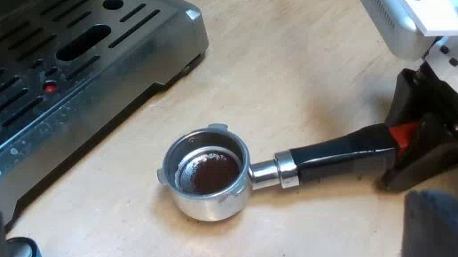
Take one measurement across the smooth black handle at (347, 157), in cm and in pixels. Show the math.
Physical size ≈ 6.9 cm
Endpoints: (298, 172), (395, 143)
Apparent size = sqrt((395 - 298)^2 + (172 - 143)^2) = 101 px
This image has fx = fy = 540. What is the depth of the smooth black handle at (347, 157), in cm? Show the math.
Depth = focal length * physical size / apparent size = 540 * 6.9 / 101 = 36.9 cm
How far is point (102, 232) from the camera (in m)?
0.381
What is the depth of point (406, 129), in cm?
37.8
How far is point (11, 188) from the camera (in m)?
0.361
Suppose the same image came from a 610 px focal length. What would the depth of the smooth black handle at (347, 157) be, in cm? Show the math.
Depth = focal length * physical size / apparent size = 610 * 6.9 / 101 = 41.7 cm
